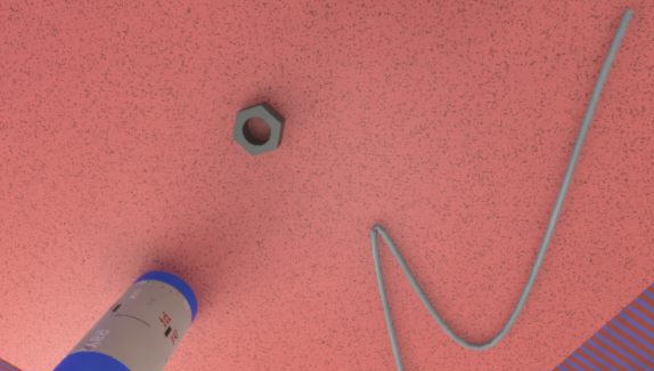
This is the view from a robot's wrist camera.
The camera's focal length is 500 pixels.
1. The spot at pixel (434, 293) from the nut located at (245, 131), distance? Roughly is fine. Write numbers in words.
Nineteen centimetres.
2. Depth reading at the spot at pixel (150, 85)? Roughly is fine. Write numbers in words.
Thirty-seven centimetres.
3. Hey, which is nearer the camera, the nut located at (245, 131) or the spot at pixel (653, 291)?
The nut located at (245, 131).
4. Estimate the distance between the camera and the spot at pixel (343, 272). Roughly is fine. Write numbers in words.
Forty centimetres.
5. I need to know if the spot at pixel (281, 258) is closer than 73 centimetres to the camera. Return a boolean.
True
